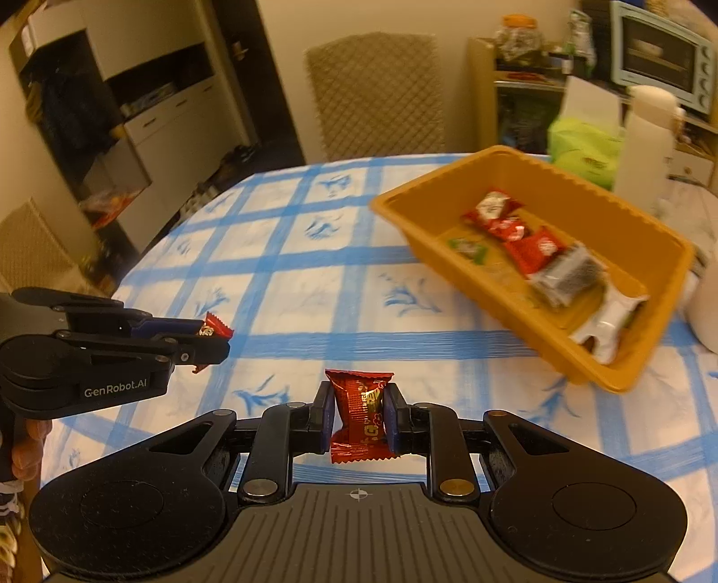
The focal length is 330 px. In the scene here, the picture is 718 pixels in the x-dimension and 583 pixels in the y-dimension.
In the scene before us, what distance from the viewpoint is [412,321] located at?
29.1cm

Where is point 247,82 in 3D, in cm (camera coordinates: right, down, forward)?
(-102.6, -210.3, 245.7)

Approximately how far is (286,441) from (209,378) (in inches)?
9.96

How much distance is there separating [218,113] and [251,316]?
2.905m

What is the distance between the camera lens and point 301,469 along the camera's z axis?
222 millimetres

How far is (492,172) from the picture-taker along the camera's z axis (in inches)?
14.18

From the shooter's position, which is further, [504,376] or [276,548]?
[504,376]

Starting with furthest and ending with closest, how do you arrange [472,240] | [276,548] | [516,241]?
[472,240]
[516,241]
[276,548]

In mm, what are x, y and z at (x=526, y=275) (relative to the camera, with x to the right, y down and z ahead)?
(159, -33, 290)

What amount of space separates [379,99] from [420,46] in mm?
231

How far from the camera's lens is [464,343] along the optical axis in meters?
0.266

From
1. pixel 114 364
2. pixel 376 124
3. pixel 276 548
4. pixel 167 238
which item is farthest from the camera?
pixel 376 124

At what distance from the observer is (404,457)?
0.215m

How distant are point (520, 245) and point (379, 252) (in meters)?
0.150

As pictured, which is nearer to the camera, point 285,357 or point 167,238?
point 285,357

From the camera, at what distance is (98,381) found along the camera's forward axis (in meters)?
0.106

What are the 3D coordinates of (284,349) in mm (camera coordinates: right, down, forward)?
(-67, 36, 298)

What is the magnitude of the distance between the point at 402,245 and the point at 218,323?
0.721 feet

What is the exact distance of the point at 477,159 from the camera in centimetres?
34.4

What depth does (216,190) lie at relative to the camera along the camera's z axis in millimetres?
2374

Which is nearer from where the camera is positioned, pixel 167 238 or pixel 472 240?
pixel 472 240

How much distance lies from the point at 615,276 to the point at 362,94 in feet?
3.180

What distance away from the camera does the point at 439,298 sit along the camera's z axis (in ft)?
0.989
